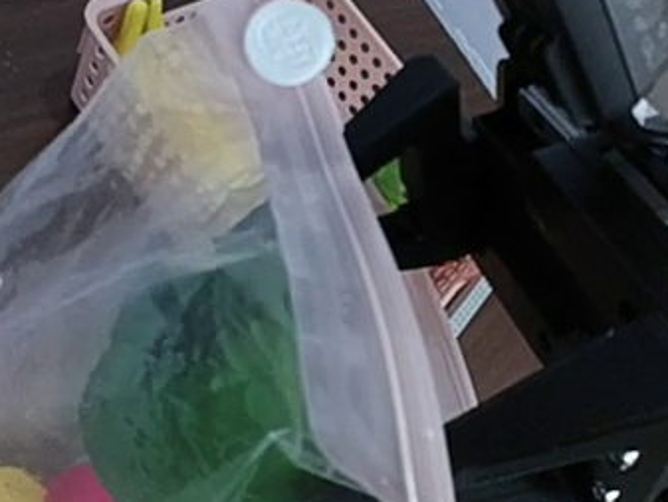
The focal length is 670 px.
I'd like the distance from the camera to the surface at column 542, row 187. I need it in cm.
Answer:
That's 14.3cm.
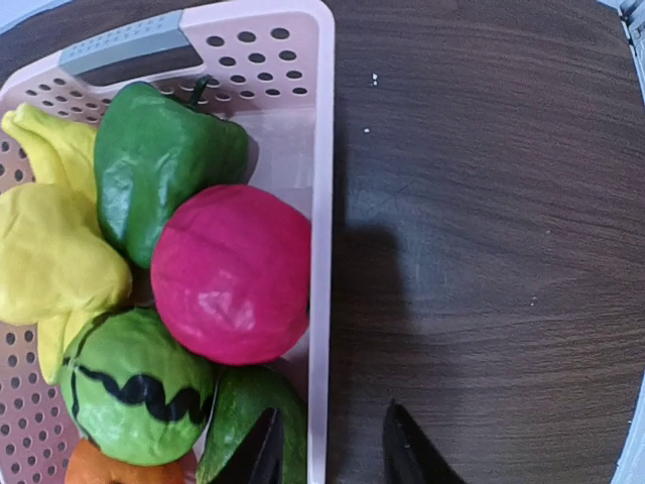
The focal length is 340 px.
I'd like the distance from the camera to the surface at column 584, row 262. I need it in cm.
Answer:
That's 17.2cm.
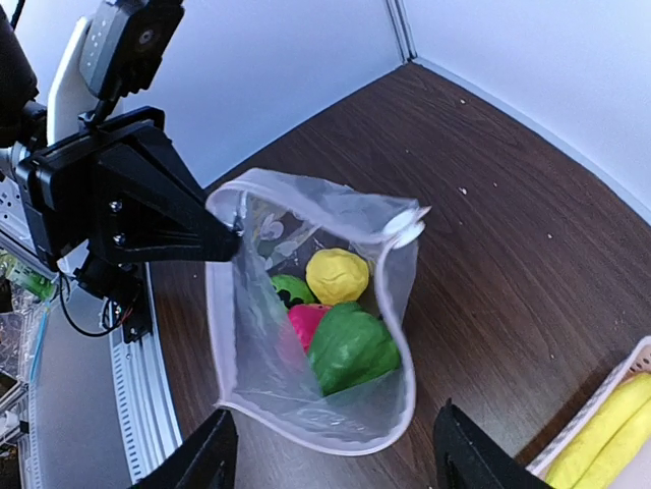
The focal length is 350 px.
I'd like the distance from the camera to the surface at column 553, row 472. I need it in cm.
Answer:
That's 21.6cm.
